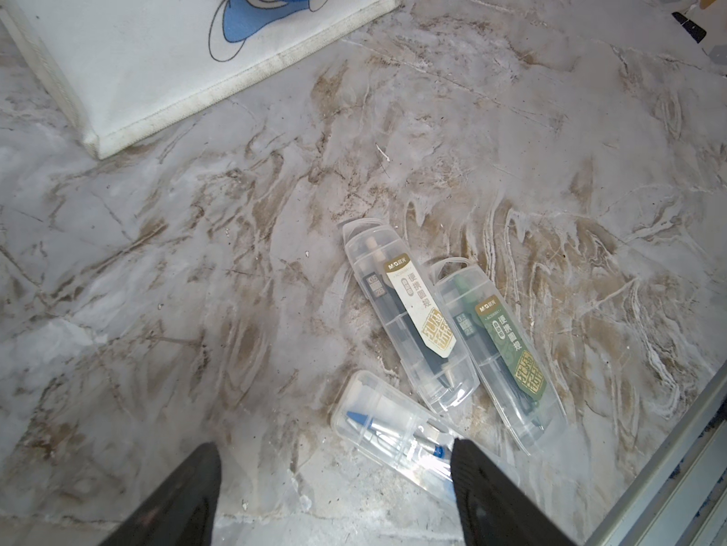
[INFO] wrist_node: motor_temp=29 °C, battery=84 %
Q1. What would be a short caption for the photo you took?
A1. Three clear cases on a marbled surface

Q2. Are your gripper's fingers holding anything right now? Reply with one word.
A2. No

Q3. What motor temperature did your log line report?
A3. 29 °C

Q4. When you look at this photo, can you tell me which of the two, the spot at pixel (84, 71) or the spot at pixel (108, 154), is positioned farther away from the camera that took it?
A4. The spot at pixel (108, 154)

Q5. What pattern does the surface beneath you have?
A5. Grey and brown marbling

